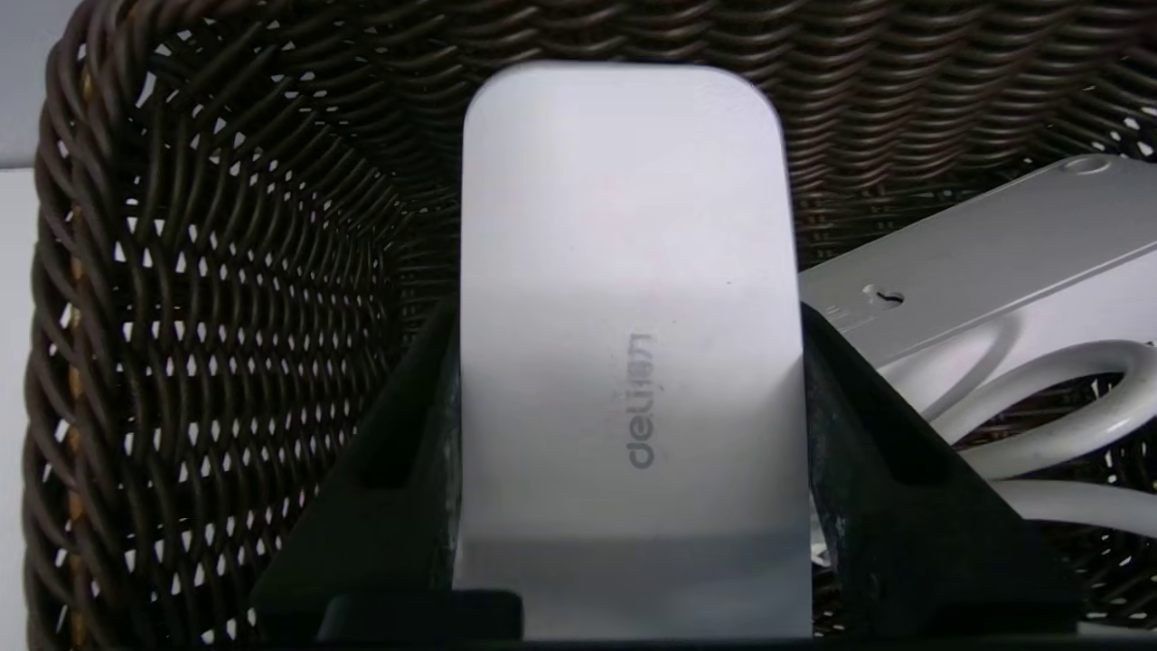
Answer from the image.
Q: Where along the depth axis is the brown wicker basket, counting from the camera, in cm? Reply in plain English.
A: The depth of the brown wicker basket is 15.2 centimetres.
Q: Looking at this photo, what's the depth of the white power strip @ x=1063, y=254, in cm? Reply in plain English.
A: The white power strip @ x=1063, y=254 appears at a camera distance of 14.3 centimetres.
